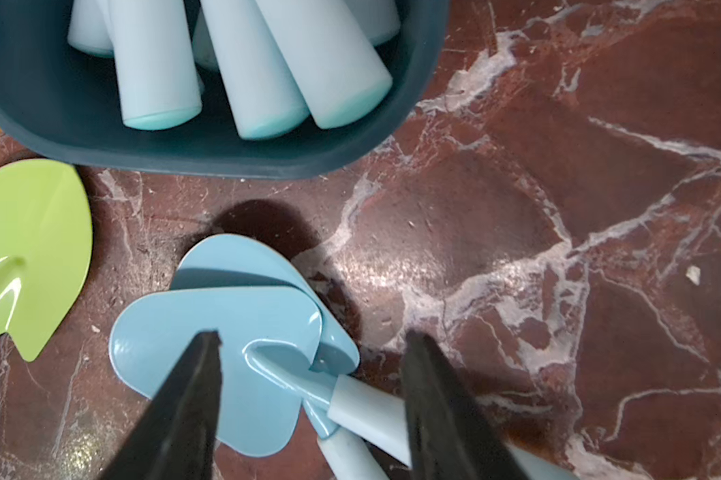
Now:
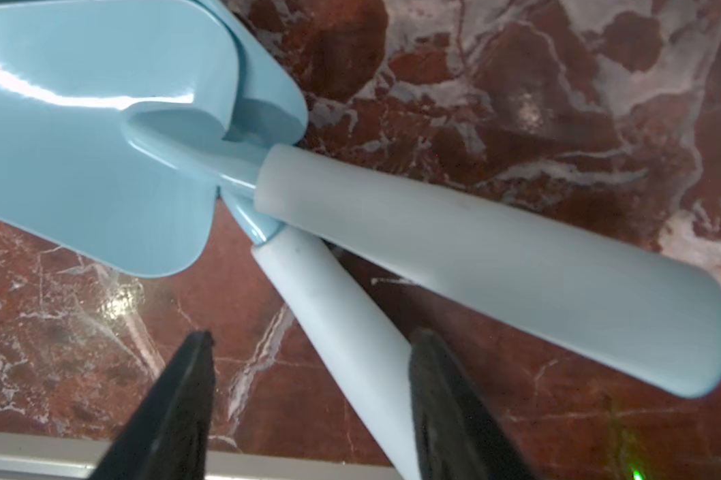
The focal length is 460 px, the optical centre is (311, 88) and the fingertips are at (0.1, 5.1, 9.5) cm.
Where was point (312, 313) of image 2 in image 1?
out of view
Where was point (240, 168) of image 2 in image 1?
[322, 391]
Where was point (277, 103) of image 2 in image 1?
[340, 347]
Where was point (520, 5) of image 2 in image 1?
[475, 307]
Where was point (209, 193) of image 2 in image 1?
[297, 402]
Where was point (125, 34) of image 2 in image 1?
[262, 306]
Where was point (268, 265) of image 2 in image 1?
[328, 453]
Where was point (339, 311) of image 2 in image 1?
out of view
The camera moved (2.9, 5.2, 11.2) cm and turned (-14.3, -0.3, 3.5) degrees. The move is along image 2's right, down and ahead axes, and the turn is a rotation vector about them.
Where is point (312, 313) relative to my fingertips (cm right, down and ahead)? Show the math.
Match in image 1: out of view, so can't triangulate
Depth: about 12.8 cm
Right of the camera: about 0.0 cm
Down from the camera: about 5.8 cm
From the fingertips = (right, down, depth) - fingertips = (0.0, 5.8, 12.8) - (0.1, 5.1, 9.5) = (-0.1, 0.7, 3.3) cm
Between the fingers? no
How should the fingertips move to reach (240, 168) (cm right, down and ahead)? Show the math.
Match in image 1: (322, 391)
Lens distortion: small
Without the rotation = (322, 391) rotated by (14.3, 0.3, -3.5) degrees = (336, 246)
Shift in x = 336 - 240 = 96 px
Pixels from centre = 336 - 311 = 25 px
Depth = (focal length * move right - pixels from centre * move ahead) / shift = (460 * 2.9 - 25 * 11.2) / 96 = (1334 - 280) / 96 = 1054 / 96 = 11.0 cm
Right of the camera = (x - centre x) * depth / focal length = (240 - 311) * 11.0 / 460 = -1.7 cm
Down from the camera = (y - centre y) * depth / focal length = (168 - 88) * 11.0 / 460 = 1.9 cm
From the fingertips = (right, down, depth) - fingertips = (-1.7, 1.9, 11.0) - (0.1, 5.1, 9.5) = (-1.8, -3.2, 1.5) cm
Between the fingers? no
